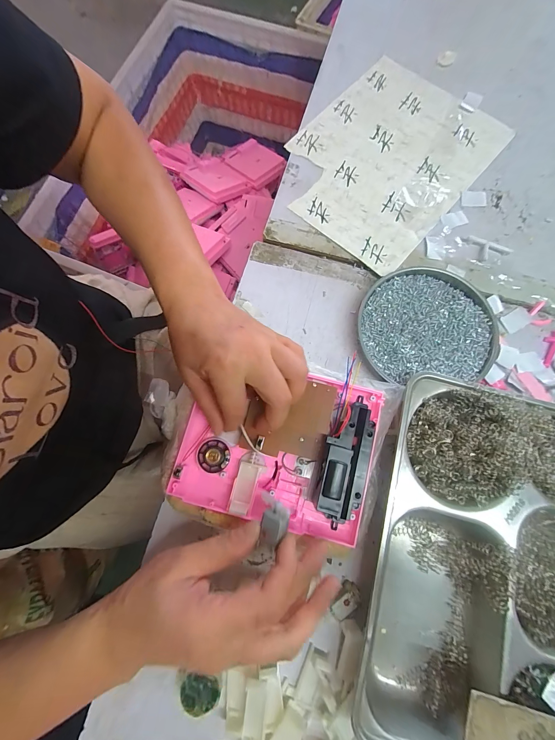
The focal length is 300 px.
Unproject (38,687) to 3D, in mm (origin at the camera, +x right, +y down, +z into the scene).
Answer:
(-155, 206, 195)

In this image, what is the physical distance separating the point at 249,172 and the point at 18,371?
87.8 centimetres

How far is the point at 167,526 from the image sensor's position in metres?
0.285

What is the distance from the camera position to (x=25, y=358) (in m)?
0.191

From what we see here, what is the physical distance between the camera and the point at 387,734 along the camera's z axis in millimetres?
217

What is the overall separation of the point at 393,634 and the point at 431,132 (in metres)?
0.554

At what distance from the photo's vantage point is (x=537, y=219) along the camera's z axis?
1.145 ft

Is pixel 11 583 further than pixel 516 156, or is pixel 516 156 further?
pixel 11 583

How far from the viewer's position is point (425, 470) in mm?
258

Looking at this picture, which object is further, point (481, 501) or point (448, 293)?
point (448, 293)

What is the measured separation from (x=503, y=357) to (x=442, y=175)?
230mm

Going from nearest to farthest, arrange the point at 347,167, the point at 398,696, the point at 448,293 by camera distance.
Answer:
the point at 398,696, the point at 448,293, the point at 347,167

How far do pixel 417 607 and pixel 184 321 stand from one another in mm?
320

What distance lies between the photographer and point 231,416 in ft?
0.795

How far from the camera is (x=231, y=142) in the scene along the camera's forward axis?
1123 millimetres

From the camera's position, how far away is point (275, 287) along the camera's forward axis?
13.44 inches

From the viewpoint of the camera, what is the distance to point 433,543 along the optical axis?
0.272m

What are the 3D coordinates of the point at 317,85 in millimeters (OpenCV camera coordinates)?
(55, -391, 411)

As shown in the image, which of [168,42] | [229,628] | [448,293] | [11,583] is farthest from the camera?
[168,42]

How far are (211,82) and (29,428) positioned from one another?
120.9cm

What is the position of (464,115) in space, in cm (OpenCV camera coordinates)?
(24.0, -32.7, 38.5)

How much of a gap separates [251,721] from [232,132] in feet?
4.696
